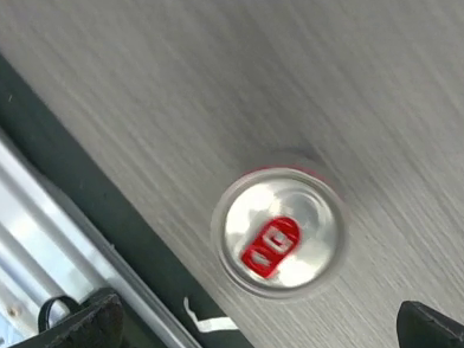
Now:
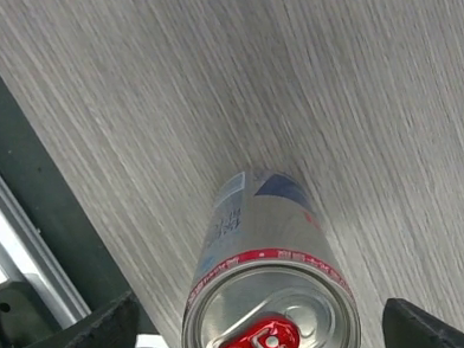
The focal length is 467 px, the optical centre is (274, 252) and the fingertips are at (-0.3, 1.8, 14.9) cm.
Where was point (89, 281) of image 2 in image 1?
[160, 279]
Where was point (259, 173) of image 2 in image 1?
[275, 152]
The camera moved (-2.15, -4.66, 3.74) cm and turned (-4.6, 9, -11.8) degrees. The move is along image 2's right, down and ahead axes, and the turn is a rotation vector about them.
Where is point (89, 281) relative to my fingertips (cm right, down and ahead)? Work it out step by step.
Same point in image 1: (160, 279)
Lens distortion: small
Without the rotation = (160, 279) rotated by (4.6, -9, 11.8) degrees = (79, 209)
Shift in y = 209 − 281 = -72 px
Pixels from centre = 209 − 252 = -43 px
Depth = (focal length × move down − pixels from centre × move ahead) ÷ shift = (467 × (-4.66) − (-43) × 3.74) ÷ (-72) = (-2176.22 − (-160.82)) ÷ (-72) = -2015.4 ÷ (-72) = 28.0 cm
Right of the camera = (x − centre x) × depth ÷ focal length = (89 − 274) × 28.0 ÷ 467 = -11.1 cm
Down from the camera = (y − centre y) × depth ÷ focal length = (281 − 252) × 28.0 ÷ 467 = 1.7 cm
Offset = (right, down, depth) − fingertips = (-11.1, 1.7, 28.0) − (-0.3, 1.8, 14.9) = (-10.8, -0.1, 13.1) cm
Is that point where the fingertips would close? no
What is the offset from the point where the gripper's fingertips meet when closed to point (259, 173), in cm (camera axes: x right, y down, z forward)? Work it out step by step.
Same point in image 1: (275, 152)
Lens distortion: small
Without the rotation = (275, 152) rotated by (4.6, -9, 11.8) degrees = (226, 106)
Shift in y = 106 − 173 = -67 px
Pixels from centre = 106 − 252 = -146 px
Depth = (focal length × move down − pixels from centre × move ahead) ÷ shift = (467 × (-4.66) − (-146) × 3.74) ÷ (-67) = (-2176.22 − (-546.04)) ÷ (-67) = -1630.18 ÷ (-67) = 24.3 cm
Right of the camera = (x − centre x) × depth ÷ focal length = (259 − 274) × 24.3 ÷ 467 = -0.8 cm
Down from the camera = (y − centre y) × depth ÷ focal length = (173 − 252) × 24.3 ÷ 467 = -4.1 cm
Offset = (right, down, depth) − fingertips = (-0.8, -4.1, 24.3) − (-0.3, 1.8, 14.9) = (-0.5, -5.9, 9.4) cm
Is that point where the fingertips would close? no
